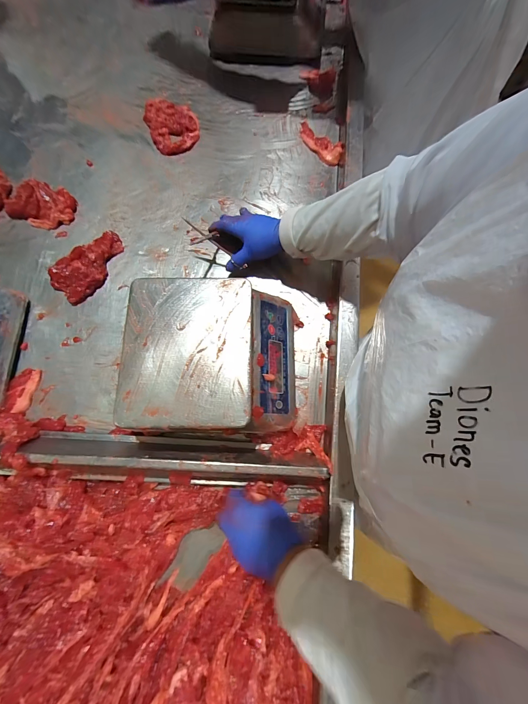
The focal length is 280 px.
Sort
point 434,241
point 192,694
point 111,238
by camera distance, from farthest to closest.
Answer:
point 111,238
point 192,694
point 434,241

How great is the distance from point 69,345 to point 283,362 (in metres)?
0.41

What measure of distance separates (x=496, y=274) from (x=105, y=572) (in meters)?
0.60

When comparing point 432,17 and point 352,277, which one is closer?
point 352,277

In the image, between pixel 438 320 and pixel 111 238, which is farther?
pixel 111 238

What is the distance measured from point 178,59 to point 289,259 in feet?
2.25

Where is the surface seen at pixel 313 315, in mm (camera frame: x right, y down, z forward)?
(97, -72, 553)

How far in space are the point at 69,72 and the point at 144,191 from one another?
0.40m

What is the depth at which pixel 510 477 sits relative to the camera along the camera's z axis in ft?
0.47

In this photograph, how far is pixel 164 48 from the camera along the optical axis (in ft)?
2.41

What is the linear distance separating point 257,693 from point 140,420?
396 mm

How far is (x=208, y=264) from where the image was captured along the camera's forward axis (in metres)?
0.58

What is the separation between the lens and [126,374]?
39.9cm

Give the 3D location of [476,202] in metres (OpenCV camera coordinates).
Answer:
(0.174, -0.122, 0.229)

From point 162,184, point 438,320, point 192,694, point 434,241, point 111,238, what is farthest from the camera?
point 162,184

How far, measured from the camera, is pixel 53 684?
366 mm

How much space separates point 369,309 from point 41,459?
1.27 meters

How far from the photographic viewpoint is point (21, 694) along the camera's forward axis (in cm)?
36.0

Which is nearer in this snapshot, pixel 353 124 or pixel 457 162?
pixel 457 162

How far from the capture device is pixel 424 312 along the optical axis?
9.21 inches

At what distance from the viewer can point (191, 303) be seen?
43.0cm

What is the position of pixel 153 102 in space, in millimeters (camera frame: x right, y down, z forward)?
(-248, -559, 630)

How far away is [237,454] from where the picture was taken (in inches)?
17.82
